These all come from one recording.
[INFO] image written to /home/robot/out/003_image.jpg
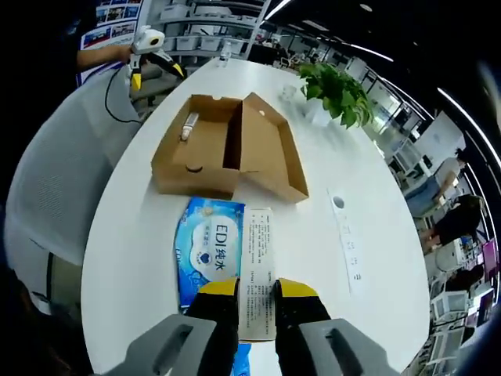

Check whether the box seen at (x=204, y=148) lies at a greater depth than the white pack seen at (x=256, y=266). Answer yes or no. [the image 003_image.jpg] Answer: yes
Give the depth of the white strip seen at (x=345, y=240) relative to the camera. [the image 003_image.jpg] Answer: 36.9 centimeters
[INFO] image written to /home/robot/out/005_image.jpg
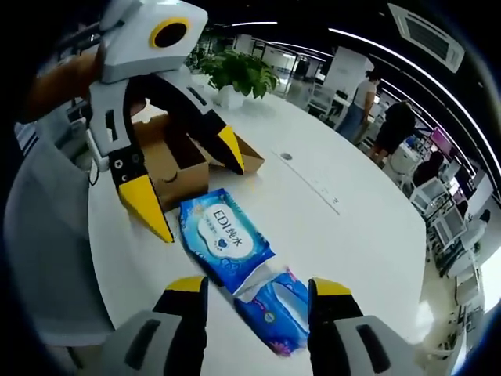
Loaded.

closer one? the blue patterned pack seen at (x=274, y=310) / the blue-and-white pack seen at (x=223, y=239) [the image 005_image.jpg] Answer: the blue patterned pack
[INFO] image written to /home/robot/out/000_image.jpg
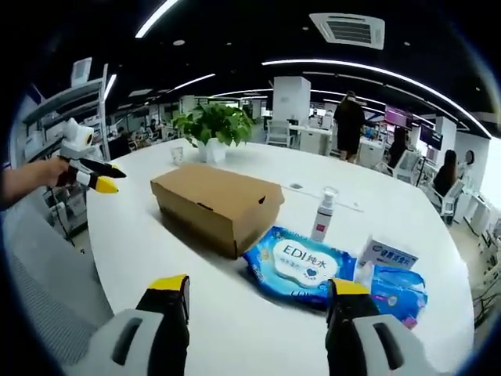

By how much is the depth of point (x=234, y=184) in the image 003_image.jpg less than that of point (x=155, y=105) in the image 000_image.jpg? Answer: 441.9 centimeters
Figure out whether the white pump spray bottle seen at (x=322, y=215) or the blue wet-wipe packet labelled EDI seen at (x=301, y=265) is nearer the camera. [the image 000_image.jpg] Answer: the blue wet-wipe packet labelled EDI
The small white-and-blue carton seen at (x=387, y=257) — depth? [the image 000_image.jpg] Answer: 22.2 centimeters
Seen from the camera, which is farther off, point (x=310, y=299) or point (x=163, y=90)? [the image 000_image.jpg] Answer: point (x=163, y=90)
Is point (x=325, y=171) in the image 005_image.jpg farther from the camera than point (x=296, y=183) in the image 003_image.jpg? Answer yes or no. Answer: yes
